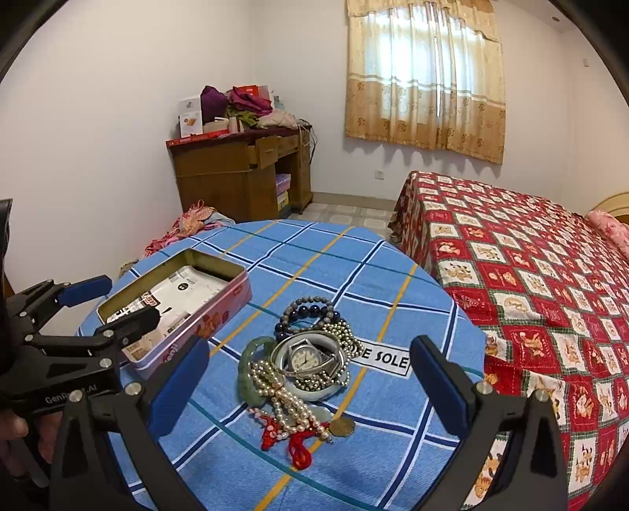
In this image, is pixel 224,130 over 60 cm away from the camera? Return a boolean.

true

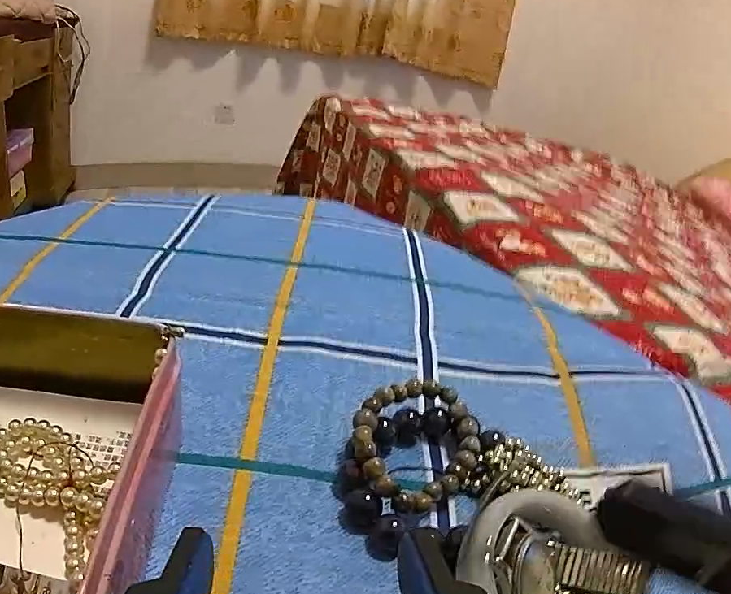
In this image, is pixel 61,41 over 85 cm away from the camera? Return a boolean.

true

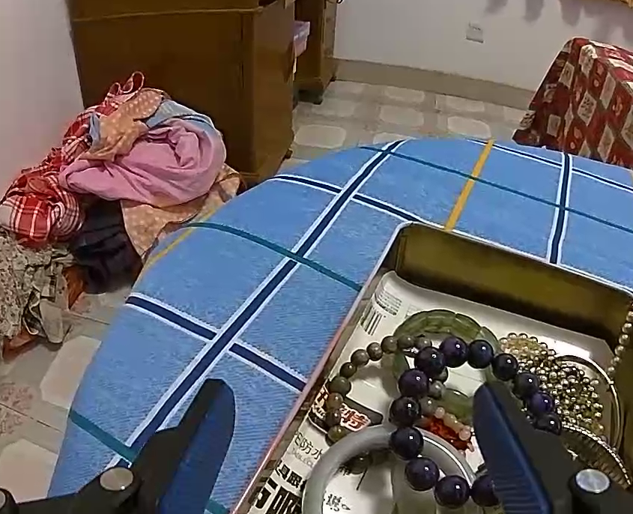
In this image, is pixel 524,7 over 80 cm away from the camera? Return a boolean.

true

